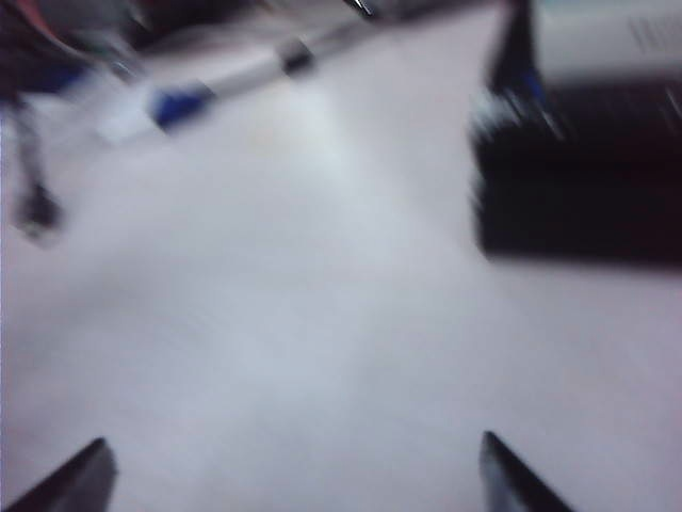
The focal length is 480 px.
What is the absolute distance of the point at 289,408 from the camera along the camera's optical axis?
165mm

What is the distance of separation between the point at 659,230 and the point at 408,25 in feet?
0.82

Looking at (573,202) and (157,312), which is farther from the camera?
(157,312)

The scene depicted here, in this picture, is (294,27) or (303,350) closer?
(303,350)

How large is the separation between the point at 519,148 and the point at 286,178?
14.3 centimetres

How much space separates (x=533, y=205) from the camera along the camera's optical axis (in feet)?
0.51

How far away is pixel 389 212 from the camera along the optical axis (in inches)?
8.45

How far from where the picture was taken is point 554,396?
0.457 ft

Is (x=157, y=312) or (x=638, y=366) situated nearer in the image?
(x=638, y=366)

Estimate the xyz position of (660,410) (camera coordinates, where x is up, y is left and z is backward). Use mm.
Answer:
(-41, -83, -128)

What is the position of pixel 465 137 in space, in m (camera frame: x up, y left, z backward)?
(0.056, -0.057, -0.233)

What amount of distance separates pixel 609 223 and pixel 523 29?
0.07 meters

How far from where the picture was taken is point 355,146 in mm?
260

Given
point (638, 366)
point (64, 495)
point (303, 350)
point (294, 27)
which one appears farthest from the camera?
point (294, 27)

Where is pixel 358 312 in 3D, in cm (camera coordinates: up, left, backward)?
(-2.2, -0.4, -18.3)

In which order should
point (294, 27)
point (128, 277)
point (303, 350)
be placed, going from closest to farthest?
point (303, 350) → point (128, 277) → point (294, 27)

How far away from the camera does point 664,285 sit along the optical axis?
0.494ft

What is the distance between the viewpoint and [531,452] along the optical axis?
13.2cm

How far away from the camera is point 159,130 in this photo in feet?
1.17

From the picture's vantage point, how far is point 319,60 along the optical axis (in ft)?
1.14

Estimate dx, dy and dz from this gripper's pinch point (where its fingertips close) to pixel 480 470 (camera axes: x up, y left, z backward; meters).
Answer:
(-0.022, -0.045, -0.037)

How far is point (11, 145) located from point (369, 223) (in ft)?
0.96

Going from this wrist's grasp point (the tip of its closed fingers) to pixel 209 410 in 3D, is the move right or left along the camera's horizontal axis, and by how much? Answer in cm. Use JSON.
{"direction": "left", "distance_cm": 4.1}

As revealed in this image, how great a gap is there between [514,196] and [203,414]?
0.431ft

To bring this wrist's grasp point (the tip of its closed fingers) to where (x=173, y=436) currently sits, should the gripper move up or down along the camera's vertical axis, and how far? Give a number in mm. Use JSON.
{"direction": "down", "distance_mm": 27}

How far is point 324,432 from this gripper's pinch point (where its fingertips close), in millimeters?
63

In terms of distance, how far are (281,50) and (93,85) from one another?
0.16 m
